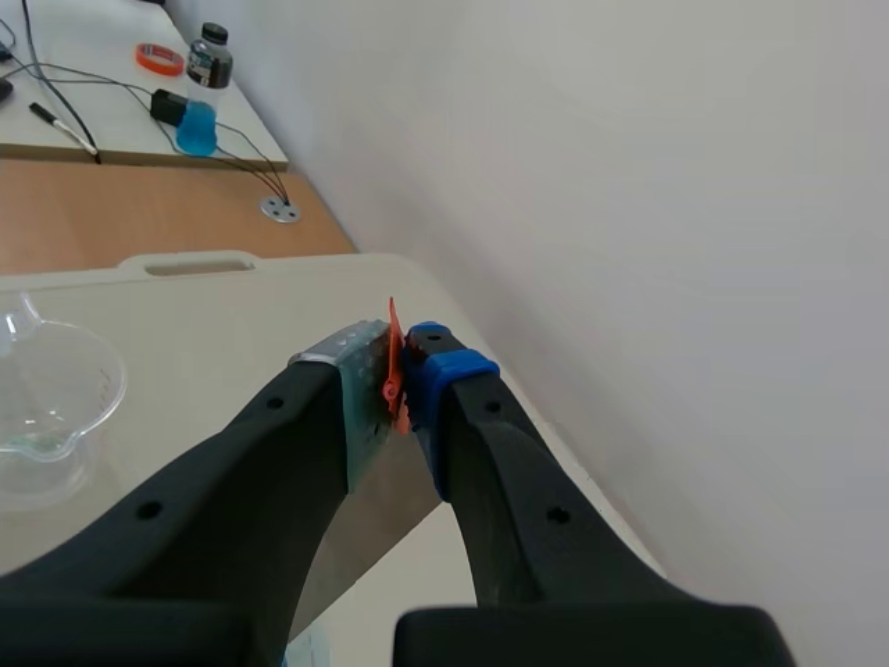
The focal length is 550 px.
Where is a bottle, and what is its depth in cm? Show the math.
Position in the image: (211, 63)
Endpoints: (187, 86), (223, 92)
Size in pixels = √((223 − 187)² + (92 − 86)²) = 36 px
Actual size ≈ 5.8 cm
Depth = focal length × actual size / size in pixels = 550 × 5.8 / 36 = 88.6 cm
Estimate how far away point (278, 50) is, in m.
1.100
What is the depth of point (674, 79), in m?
0.566
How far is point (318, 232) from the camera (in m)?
0.994
